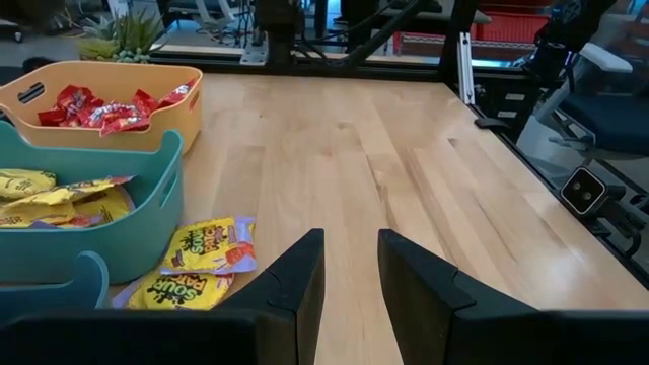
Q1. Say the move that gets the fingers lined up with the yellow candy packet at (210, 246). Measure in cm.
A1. You'd go 12 cm left and 10 cm down.

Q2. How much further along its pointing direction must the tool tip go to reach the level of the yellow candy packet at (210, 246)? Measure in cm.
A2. Something like 16 cm.

